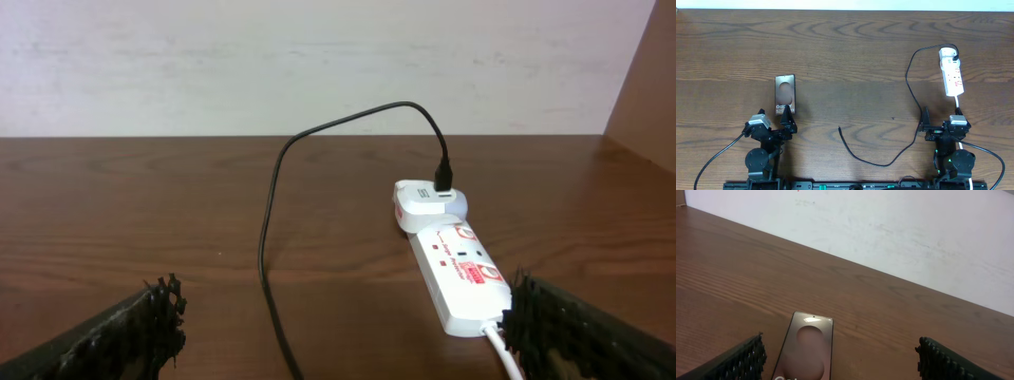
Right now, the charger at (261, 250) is 26.9cm from the gripper tips.
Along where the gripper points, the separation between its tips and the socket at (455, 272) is 17.2cm.
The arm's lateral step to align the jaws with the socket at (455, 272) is 10.5cm right.
